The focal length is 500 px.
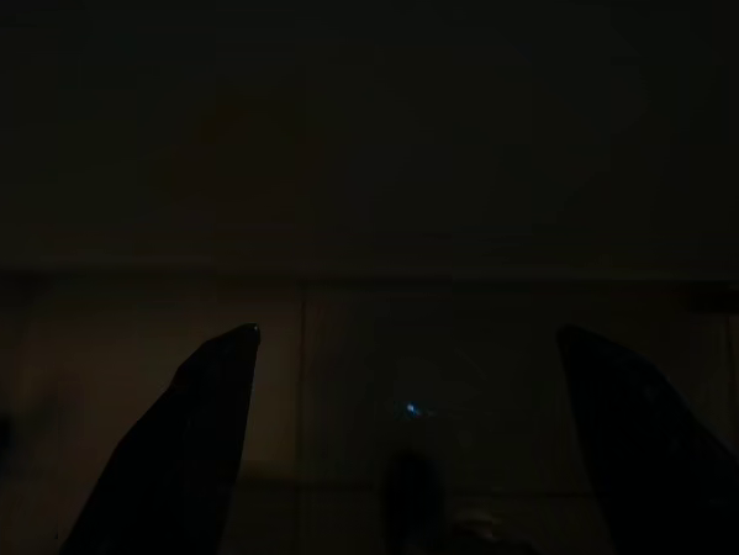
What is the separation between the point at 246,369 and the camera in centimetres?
10.4

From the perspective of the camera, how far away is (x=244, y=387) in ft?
0.336

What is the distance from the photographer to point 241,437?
0.097m

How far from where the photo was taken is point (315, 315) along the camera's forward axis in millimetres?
683

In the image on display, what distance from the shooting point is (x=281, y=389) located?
65.9 cm

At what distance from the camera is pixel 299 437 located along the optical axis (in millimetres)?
644

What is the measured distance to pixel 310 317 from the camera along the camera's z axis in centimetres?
68.2
